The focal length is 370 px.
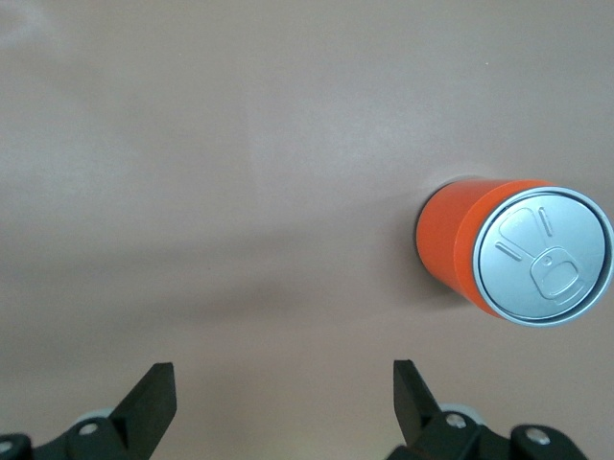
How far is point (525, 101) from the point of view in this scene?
58.6cm

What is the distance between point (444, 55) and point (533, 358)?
542 millimetres

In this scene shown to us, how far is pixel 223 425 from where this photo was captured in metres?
0.677

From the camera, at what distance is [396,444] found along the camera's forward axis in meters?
0.679

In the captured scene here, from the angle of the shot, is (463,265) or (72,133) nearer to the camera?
(463,265)

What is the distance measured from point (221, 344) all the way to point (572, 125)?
2.263 ft

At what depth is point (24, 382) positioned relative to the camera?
0.669 m

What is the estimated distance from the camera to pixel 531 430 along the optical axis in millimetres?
105

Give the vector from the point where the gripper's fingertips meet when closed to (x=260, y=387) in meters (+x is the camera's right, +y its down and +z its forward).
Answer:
(-0.077, 0.221, 0.501)

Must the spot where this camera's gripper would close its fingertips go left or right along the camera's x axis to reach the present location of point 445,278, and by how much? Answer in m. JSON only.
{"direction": "right", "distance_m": 0.202}

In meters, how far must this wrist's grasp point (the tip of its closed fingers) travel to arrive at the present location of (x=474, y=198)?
0.385

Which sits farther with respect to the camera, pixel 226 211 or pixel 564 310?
pixel 226 211

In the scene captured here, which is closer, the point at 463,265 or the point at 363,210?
the point at 463,265

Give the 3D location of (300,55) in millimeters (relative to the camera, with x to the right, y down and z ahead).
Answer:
(-14, -277, 579)

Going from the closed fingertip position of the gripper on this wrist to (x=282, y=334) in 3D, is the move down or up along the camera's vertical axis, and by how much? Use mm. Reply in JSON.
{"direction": "down", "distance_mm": 121}

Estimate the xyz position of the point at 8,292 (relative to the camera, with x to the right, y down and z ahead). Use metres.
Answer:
(-0.527, 0.107, 0.644)

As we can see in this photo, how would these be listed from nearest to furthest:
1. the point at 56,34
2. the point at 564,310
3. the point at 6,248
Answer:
the point at 564,310 → the point at 56,34 → the point at 6,248

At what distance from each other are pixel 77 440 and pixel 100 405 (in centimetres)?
70.7

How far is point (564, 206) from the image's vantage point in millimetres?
414

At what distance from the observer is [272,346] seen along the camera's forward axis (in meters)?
0.653

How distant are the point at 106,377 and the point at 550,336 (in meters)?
0.793

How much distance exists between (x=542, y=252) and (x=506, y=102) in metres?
0.287

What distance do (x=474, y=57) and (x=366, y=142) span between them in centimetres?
21.1

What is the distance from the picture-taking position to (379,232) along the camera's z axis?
2.035 ft

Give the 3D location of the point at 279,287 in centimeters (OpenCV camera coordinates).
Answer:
(-5.1, 9.7, 63.7)

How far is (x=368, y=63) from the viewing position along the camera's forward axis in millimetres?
580

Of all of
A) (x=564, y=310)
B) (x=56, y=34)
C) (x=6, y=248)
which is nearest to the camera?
(x=564, y=310)
